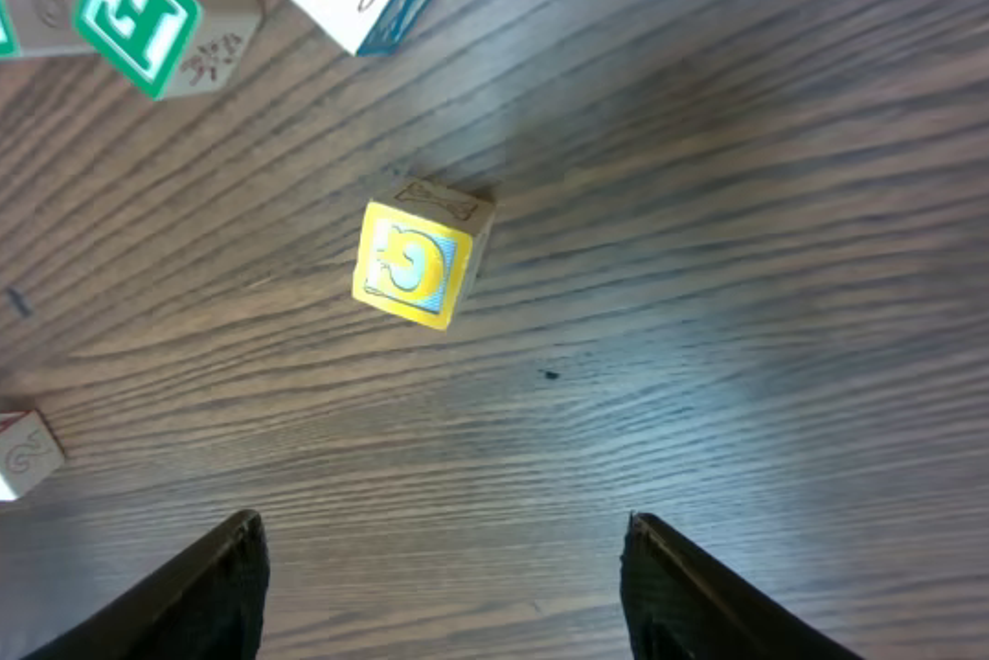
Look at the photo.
What is the two-direction offset between the gripper axis and the green-letter block @ (144, 35)?
left 7.6 cm; up 7.6 cm
Sideways adjustment for the yellow block @ (416, 265)?
left 0.7 cm
If the gripper moves 3.6 cm in the direction it points, is it still short of the yellow block @ (416, 265), or not? (yes/no)
yes
What's the approach-axis offset to the green-letter block @ (144, 35) from the fingertips?
9.4 cm
